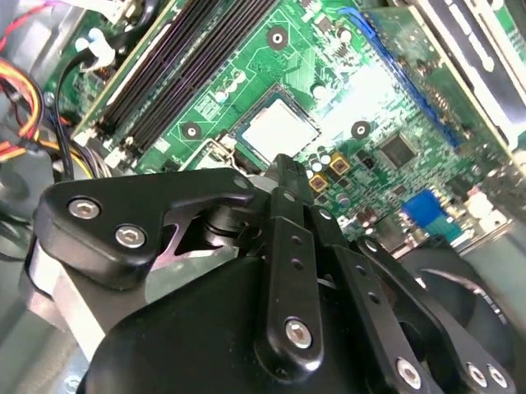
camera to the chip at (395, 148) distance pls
From where the picture was taken, the chip at (395, 148) is about 20.8 centimeters away.
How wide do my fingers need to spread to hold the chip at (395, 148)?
The real-world width of the chip at (395, 148) is close to 1.6 centimeters.
